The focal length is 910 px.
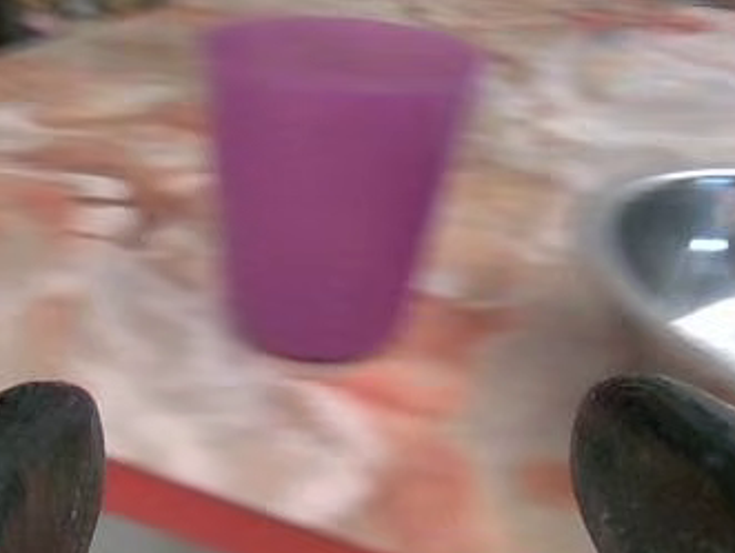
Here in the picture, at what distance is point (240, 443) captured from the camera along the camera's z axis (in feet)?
0.689

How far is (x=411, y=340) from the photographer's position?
26.2 cm

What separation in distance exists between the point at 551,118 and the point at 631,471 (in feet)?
1.408

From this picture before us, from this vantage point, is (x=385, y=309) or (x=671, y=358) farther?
(x=385, y=309)

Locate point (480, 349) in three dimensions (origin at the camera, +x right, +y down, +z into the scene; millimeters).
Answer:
(32, 21, 261)

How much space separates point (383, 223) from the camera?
9.03 inches

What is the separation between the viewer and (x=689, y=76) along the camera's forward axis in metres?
0.644

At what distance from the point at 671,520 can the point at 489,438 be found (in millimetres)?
143

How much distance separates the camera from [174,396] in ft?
0.734

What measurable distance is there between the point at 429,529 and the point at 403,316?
76 mm

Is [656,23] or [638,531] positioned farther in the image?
[656,23]

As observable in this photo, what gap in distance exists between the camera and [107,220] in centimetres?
31.6

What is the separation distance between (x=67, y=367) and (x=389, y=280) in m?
0.088

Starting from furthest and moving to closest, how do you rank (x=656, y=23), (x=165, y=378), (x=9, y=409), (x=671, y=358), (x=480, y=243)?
1. (x=656, y=23)
2. (x=480, y=243)
3. (x=165, y=378)
4. (x=671, y=358)
5. (x=9, y=409)

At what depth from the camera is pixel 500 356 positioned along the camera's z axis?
0.258 m

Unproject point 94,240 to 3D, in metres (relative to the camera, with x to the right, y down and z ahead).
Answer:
(-0.093, -0.012, 0.300)

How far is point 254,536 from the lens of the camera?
190 mm

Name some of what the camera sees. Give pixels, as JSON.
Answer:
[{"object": "cup", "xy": [331, 172]}]
